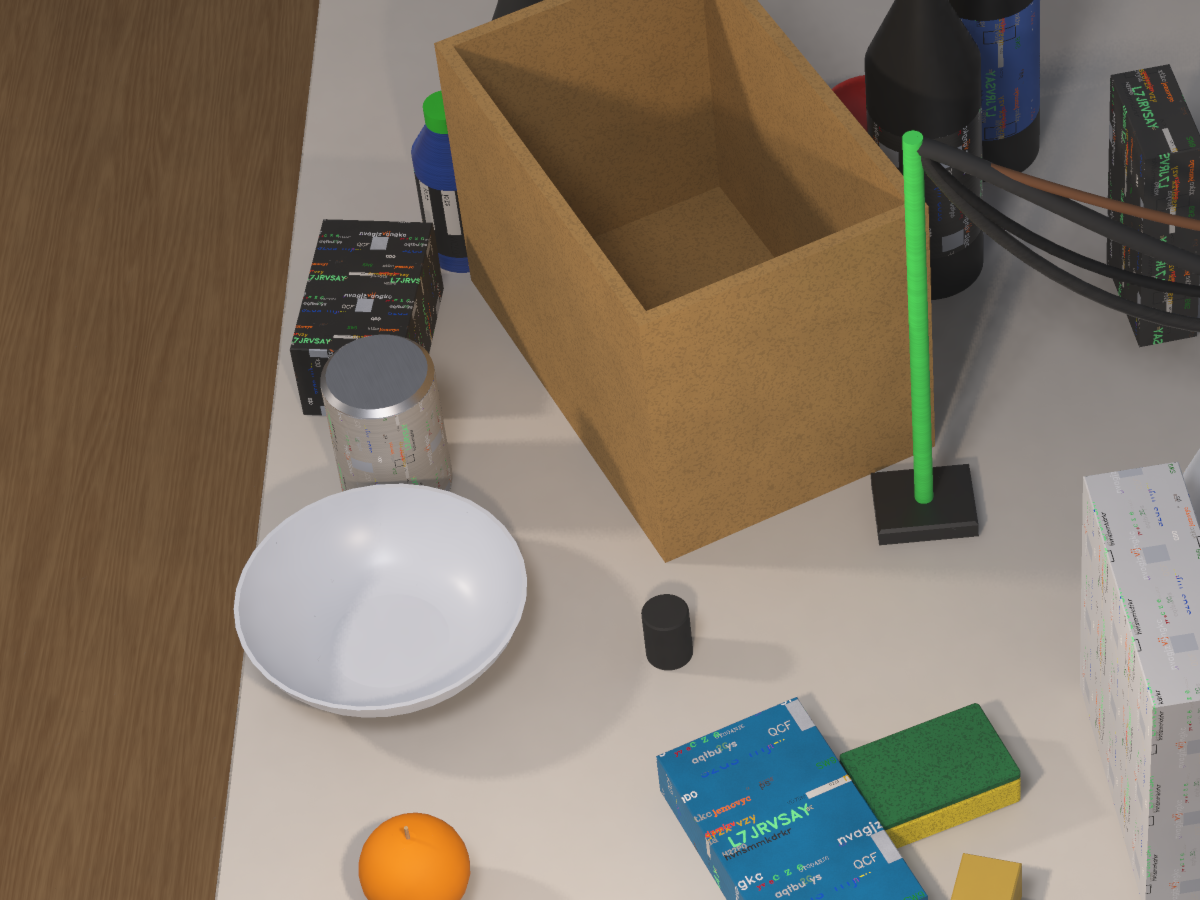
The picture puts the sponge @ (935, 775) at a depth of 2.25 meters.
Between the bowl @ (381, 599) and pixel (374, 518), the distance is 0.05 meters.
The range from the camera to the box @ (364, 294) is 2.51 meters.
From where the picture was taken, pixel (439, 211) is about 2.57 meters away.
